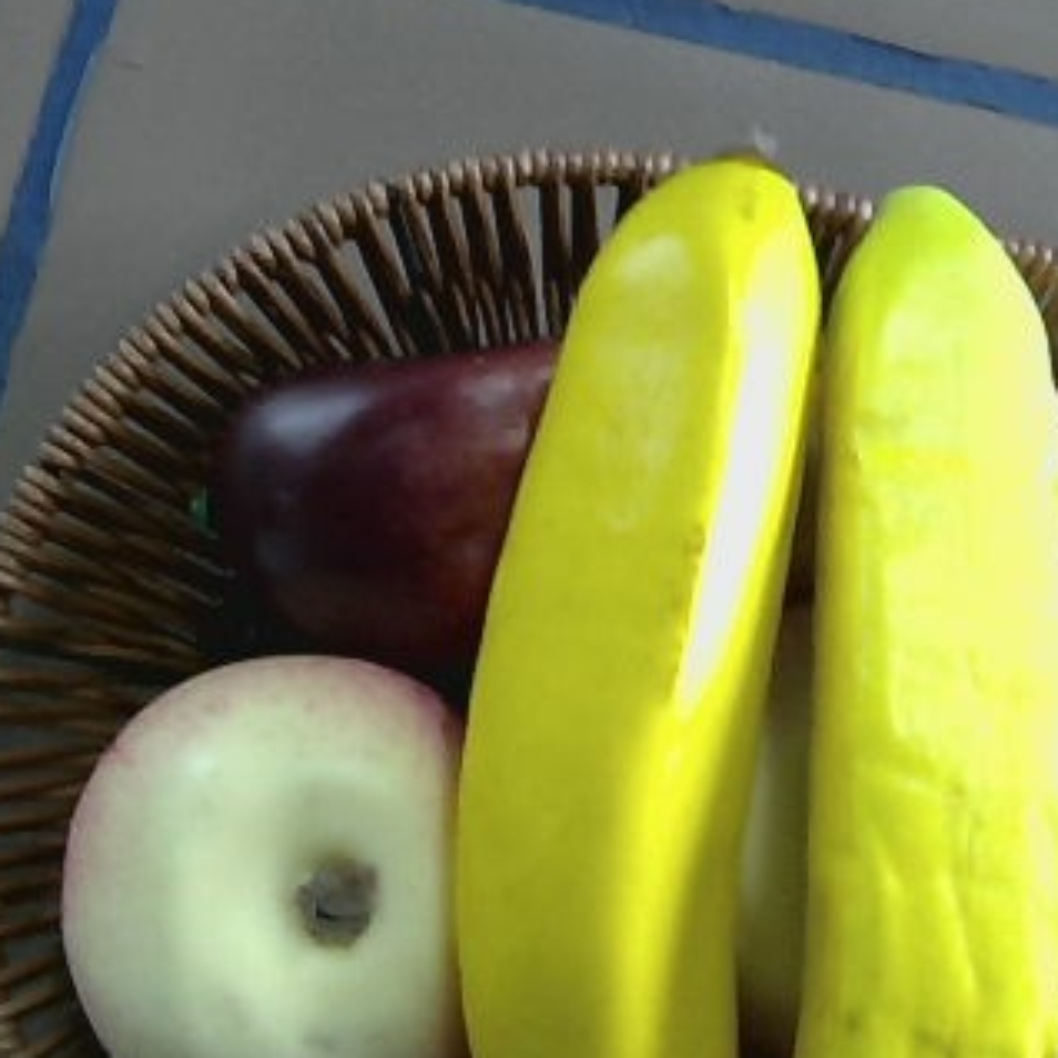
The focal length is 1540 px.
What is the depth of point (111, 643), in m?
0.303
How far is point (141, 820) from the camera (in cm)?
24.7
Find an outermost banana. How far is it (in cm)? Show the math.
Position in the image: (640, 577)
Edges: (470, 699), (756, 723)
Apparent size = sqrt((756 - 470)^2 + (723 - 699)^2) = 287 px
Physical size: about 4.2 cm
Depth = focal length * physical size / apparent size = 1540 * 4.2 / 287 = 22.5 cm
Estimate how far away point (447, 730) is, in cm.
25.5
